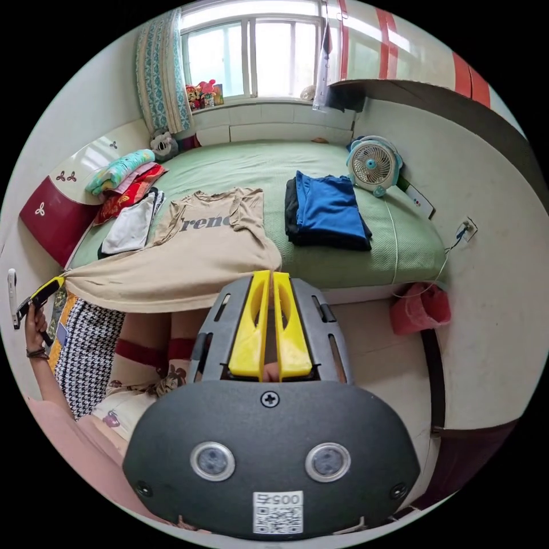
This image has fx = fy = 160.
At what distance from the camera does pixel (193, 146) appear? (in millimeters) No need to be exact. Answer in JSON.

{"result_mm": 1191}

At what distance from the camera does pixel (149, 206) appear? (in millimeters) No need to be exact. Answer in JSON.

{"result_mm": 519}

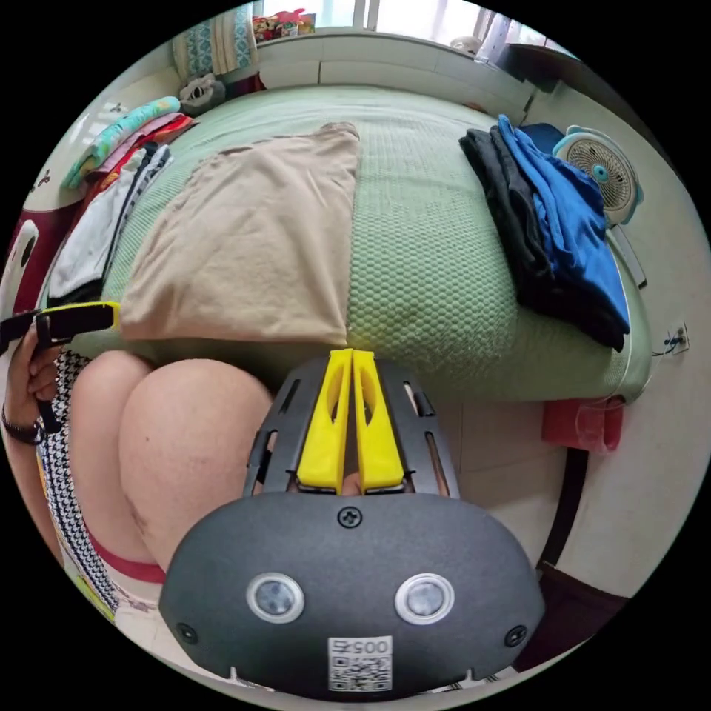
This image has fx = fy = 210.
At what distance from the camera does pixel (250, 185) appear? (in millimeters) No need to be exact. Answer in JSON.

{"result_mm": 185}

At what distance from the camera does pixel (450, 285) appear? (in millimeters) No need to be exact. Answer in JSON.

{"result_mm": 161}

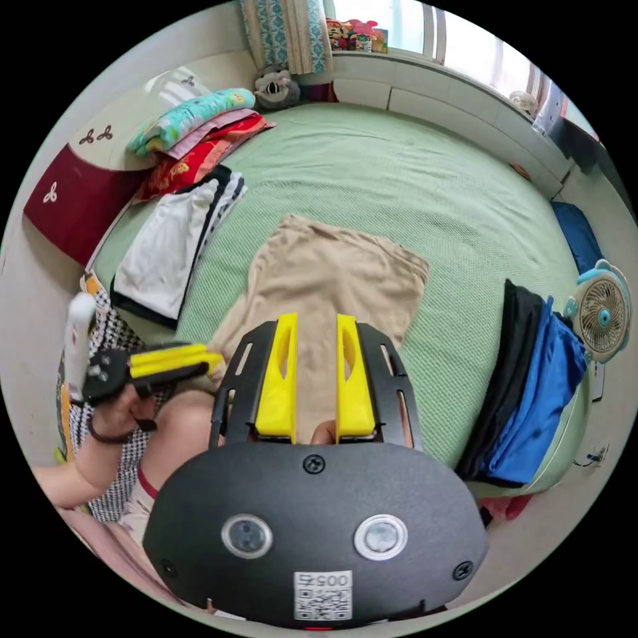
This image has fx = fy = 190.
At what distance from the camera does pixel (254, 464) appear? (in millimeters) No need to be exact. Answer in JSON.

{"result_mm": 43}

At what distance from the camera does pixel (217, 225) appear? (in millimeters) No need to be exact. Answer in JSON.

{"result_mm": 340}

